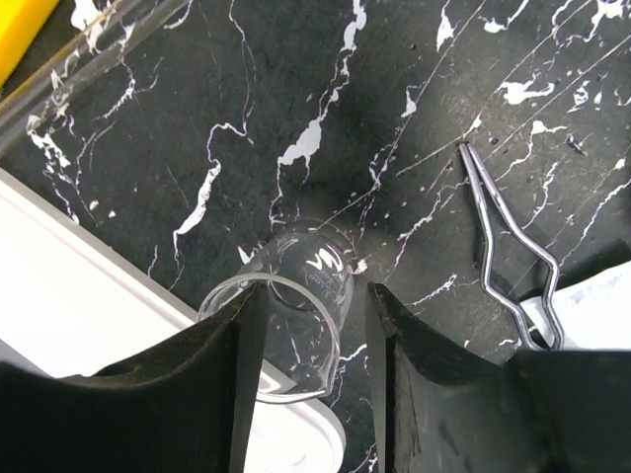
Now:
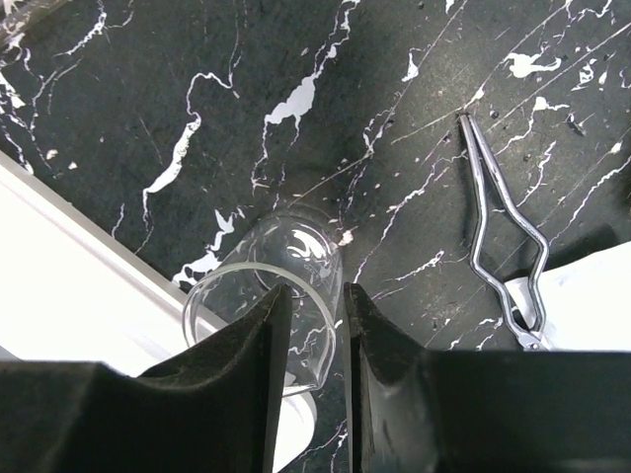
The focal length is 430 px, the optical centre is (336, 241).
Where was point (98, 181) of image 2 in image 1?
[134, 226]
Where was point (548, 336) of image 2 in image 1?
hidden
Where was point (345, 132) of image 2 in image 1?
[352, 168]
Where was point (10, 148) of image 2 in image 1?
[59, 202]
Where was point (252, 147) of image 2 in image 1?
[268, 187]
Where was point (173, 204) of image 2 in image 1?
[200, 244]
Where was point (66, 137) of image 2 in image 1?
[105, 189]
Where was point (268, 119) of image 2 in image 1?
[280, 161]
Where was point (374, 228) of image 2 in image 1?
[387, 256]
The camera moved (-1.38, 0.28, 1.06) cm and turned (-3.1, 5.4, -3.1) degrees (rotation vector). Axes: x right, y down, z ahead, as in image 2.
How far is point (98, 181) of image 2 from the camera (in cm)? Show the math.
In image 1: (134, 226)
Lens distortion: small
Without the rotation = (134, 226) rotated by (3.1, -5.4, 3.1) degrees = (83, 189)
Shift in x = 83 − 98 = -15 px
Pixels from centre = 83 − 336 = -253 px
Depth = (focal length × move right − pixels from centre × move ahead) / shift = (430 × (-1.38) − (-253) × 1.06) / (-15) = (-593.4 − (-268.18)) / (-15) = -325.22 / (-15) = 21.7 cm
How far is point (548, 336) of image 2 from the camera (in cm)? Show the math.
In image 1: hidden, so can't triangulate
Depth ≈ 21.9 cm
